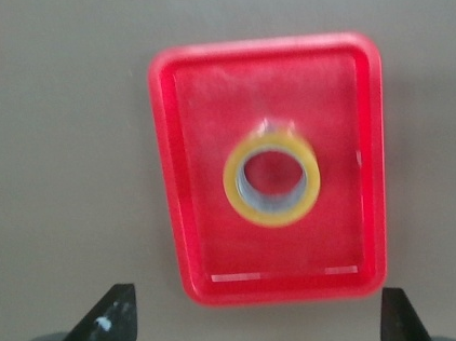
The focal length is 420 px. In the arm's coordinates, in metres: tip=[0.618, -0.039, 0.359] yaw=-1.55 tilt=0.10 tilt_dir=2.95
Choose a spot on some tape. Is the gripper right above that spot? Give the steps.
Tape: at (235, 186)
Where the gripper would land: (283, 138)
Error right in the image ≈ -0.057 m
Error up in the image ≈ -0.057 m
Image right, in the arm's axes = (cos(yaw), sin(yaw)) = (cos(-1.55), sin(-1.55)) = (0.021, -1.000)
Image up, in the arm's axes = (-sin(yaw), cos(yaw)) = (1.000, 0.021)
Move = error right · image right + error up · image up = -0.057 · (0.021, -1.000) + (-0.057) · (1.000, 0.021) = (-0.058, 0.056) m
Target = tip + move = (0.618, -0.039) + (-0.058, 0.056) = (0.560, 0.017) m
Distance to move = √((-0.058)² + 0.056²) = 0.081 m
Lined up (within 0.02 m)? 0.081 ≥ 0.02, so no
